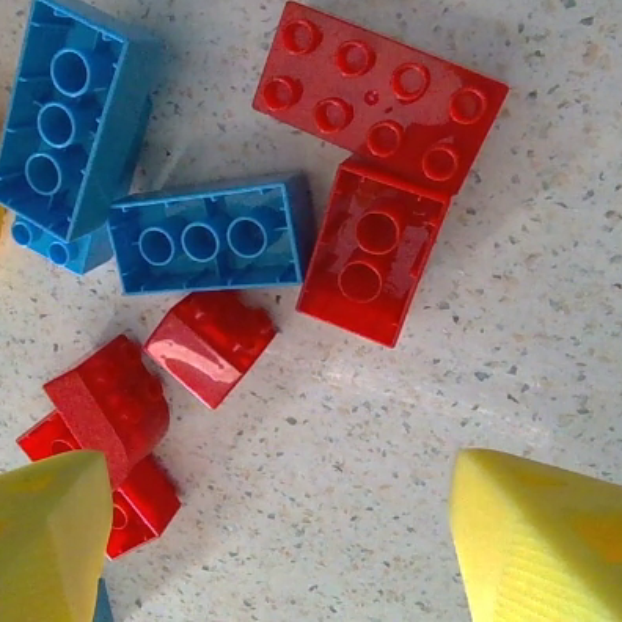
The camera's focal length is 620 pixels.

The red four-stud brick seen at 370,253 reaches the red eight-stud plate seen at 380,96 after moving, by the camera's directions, 0.1 cm to the right, 4.2 cm up and 1.2 cm back.
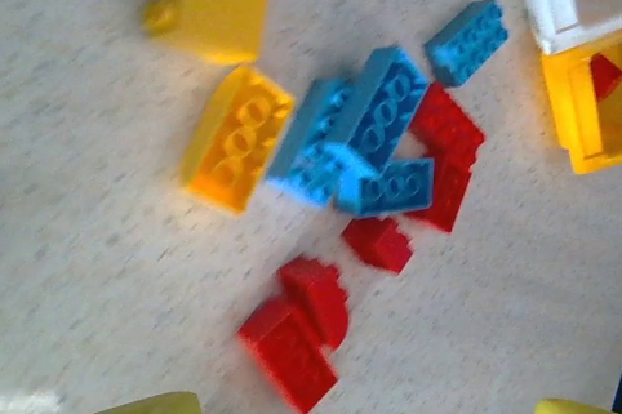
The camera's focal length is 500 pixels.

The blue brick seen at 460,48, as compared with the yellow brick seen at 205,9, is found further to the right in the image.
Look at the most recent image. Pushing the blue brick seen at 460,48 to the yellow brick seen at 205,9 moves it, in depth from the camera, closer
